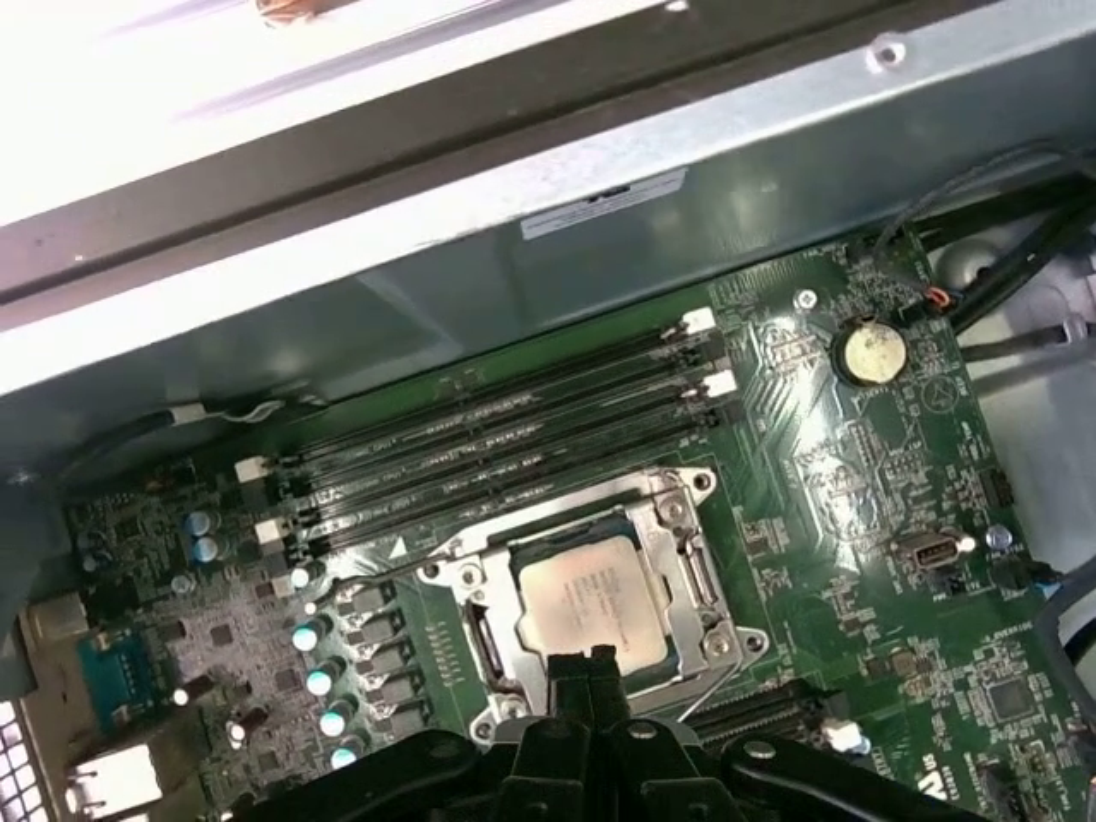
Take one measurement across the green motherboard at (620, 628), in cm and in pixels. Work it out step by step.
True span ~ 28.0 cm
Edges: (205, 751), (1013, 512)
Span in pixels = sqrt((1013 - 205)**2 + (751 - 512)**2) = 843 px
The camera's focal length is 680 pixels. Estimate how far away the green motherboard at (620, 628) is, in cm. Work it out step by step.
Distance = focal length * true span / span in pixels = 680 * 28.0 / 843 = 22.6 cm
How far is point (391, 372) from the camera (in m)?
0.21
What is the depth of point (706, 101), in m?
0.08
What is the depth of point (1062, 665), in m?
0.21
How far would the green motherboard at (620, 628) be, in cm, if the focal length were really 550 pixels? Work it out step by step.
Distance = focal length * true span / span in pixels = 550 * 28.0 / 843 = 18.3 cm
